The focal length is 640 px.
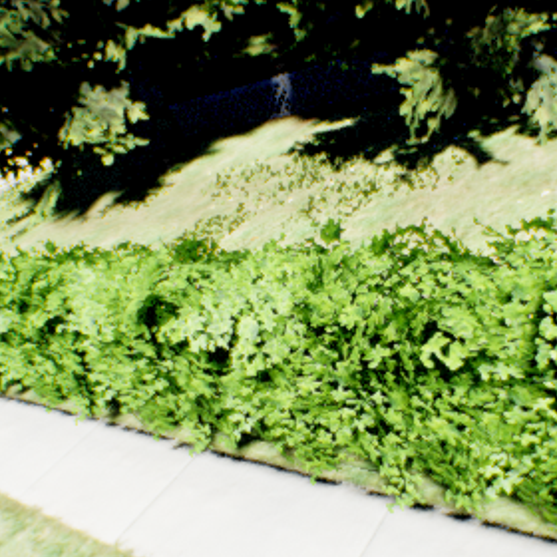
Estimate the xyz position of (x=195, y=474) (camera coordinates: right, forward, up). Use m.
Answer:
(-0.73, 5.76, -1.81)

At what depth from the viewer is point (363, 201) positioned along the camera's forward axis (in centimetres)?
1040

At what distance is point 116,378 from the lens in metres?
6.66

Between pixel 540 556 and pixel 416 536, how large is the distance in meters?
0.84

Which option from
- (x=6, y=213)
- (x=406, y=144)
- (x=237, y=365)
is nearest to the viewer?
(x=237, y=365)

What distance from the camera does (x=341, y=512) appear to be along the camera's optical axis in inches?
182

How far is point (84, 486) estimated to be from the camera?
20.8 ft

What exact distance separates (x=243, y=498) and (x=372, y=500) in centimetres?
118

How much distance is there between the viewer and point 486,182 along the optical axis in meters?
9.15

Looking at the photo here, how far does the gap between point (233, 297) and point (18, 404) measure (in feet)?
17.4

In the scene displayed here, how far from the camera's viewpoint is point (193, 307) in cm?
496

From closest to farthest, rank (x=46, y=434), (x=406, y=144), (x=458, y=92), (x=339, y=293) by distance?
1. (x=339, y=293)
2. (x=46, y=434)
3. (x=458, y=92)
4. (x=406, y=144)

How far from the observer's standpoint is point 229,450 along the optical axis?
586 centimetres

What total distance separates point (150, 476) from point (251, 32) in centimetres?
1452

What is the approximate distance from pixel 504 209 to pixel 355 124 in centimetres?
736

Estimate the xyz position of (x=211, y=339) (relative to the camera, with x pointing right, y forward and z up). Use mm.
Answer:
(-465, 4679, -463)

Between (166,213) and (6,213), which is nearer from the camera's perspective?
(166,213)

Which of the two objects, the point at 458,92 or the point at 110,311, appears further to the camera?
the point at 458,92

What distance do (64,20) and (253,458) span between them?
1186 centimetres

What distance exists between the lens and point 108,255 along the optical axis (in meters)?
7.41

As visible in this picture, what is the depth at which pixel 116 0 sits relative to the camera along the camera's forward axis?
15.5 m

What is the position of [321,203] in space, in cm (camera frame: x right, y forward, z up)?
(78, 1111, 123)
